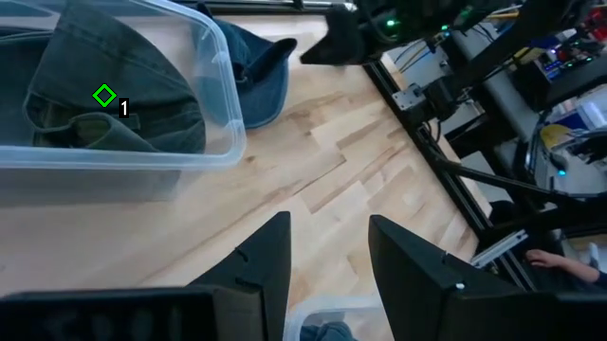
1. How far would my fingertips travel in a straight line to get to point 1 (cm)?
29.0 cm
